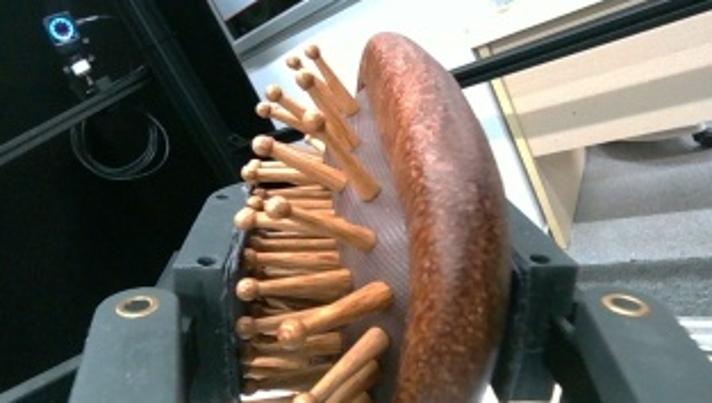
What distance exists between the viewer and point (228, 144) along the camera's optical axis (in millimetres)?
1459

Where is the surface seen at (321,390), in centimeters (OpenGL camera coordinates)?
(-0.5, -2.9, -7.6)

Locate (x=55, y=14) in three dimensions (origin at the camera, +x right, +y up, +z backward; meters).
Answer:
(-0.791, 0.492, -1.217)

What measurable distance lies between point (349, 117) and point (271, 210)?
0.103 ft

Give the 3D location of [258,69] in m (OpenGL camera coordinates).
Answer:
(-0.322, 0.432, -1.584)

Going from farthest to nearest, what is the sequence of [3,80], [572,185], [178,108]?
[572,185] → [178,108] → [3,80]

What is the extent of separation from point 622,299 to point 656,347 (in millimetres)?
12

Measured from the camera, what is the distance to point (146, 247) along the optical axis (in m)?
1.39

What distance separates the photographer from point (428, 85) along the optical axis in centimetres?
8.2

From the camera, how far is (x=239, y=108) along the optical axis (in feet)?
4.68

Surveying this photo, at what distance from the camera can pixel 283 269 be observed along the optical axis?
0.09 metres

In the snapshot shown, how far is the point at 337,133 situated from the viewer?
0.10m

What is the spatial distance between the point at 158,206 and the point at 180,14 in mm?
554

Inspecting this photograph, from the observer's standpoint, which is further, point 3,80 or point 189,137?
point 189,137

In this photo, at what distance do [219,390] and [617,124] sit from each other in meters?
1.38

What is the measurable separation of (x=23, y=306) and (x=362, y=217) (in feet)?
4.37

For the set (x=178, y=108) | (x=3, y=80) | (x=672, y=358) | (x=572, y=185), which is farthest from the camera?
(x=572, y=185)

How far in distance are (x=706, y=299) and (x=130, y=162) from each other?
149.4 cm

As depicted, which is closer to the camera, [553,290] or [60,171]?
[553,290]

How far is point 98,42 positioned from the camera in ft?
4.18

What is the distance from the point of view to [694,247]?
1329 millimetres

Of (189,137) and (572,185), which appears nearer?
(189,137)

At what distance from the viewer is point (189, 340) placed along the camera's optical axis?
0.08 m
